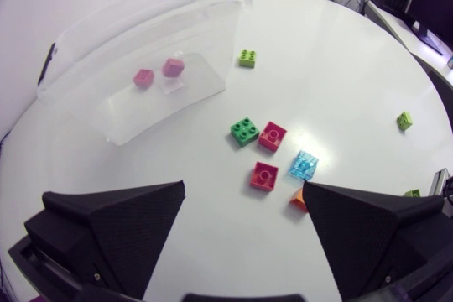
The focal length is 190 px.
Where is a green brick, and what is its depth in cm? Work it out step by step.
Position in the image: (244, 131)
Edges: (239, 121), (250, 141)
Apparent size = sqrt((250 - 239)^2 + (141 - 121)^2) = 23 px
Physical size ≈ 3.4 cm
Depth = focal length * physical size / apparent size = 190 * 3.4 / 23 = 28.1 cm
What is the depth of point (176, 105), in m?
0.294
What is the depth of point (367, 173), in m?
0.274
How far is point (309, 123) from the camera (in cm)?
31.3
